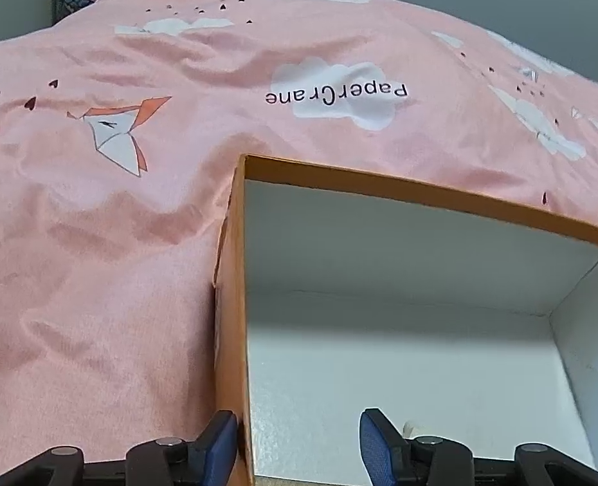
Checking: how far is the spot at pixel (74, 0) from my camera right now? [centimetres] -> 164.7 cm.
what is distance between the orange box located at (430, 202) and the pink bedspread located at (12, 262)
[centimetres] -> 24.0 cm.
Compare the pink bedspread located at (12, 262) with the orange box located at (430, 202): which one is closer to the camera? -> The pink bedspread.
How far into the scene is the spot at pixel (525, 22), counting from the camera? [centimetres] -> 178.7 cm.
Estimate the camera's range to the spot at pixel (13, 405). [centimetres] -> 18.2 cm.
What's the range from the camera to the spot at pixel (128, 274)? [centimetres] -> 28.4 cm.
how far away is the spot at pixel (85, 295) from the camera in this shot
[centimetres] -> 25.4 cm.
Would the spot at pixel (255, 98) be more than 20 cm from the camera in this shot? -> Yes.
